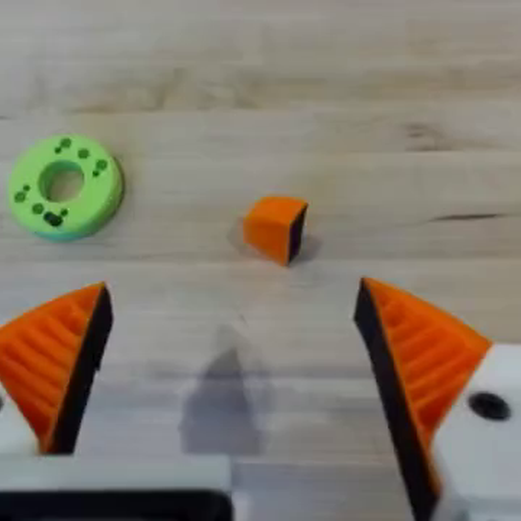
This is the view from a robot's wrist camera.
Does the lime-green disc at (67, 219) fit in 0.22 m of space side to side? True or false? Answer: True.
